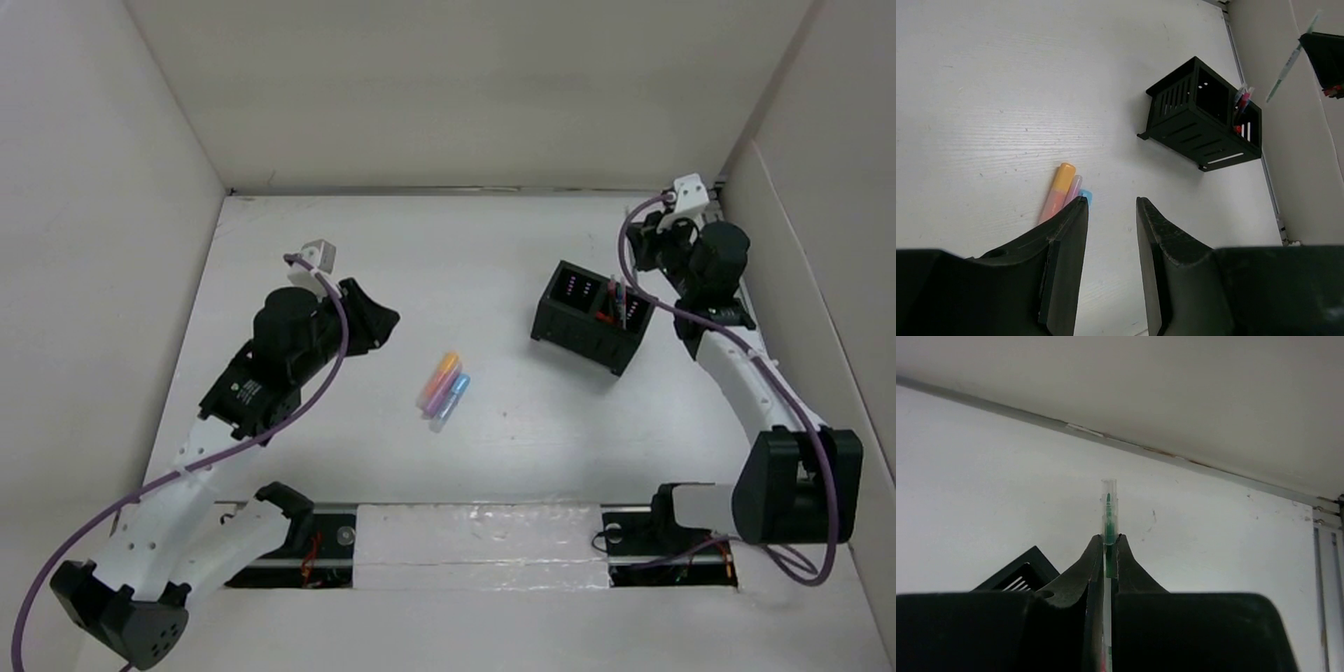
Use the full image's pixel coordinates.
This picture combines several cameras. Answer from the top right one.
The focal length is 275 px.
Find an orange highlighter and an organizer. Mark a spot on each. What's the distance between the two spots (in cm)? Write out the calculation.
Orange highlighter: pixel (1058, 190), depth ≈ 38.5 cm
Organizer: pixel (1197, 115), depth ≈ 40.4 cm
Offset in the image plane ≈ 22.8 cm
Depth offset = 40.4 - 38.5 = 1.9 cm
Straight-line distance = sqrt(offset in the image plane^2 + depth offset^2) = sqrt(22.8^2 + 1.9^2) = 22.9 cm
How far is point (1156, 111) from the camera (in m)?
0.498
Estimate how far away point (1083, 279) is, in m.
0.393
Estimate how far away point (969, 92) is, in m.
0.357
